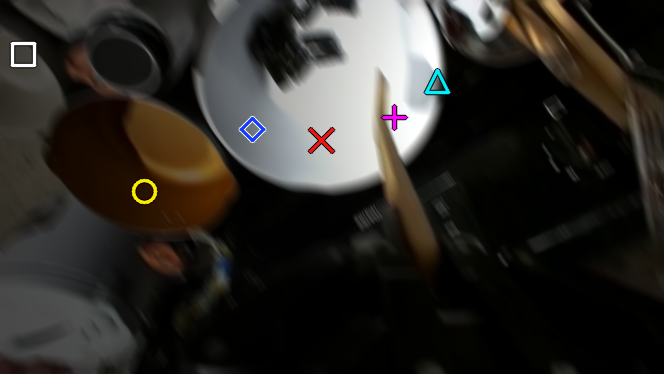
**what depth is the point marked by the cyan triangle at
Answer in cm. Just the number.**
41.7

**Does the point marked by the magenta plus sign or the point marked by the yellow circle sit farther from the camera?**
point marked by the yellow circle

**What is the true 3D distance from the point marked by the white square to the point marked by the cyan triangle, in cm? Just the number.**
53.1

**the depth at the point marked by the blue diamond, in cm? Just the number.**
50.4

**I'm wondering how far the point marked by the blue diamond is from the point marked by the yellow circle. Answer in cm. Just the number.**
23.2

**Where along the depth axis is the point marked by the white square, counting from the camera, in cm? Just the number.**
49.9

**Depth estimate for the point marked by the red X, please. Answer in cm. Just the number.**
56.2

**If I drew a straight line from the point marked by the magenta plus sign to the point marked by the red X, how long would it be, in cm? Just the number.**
11.4

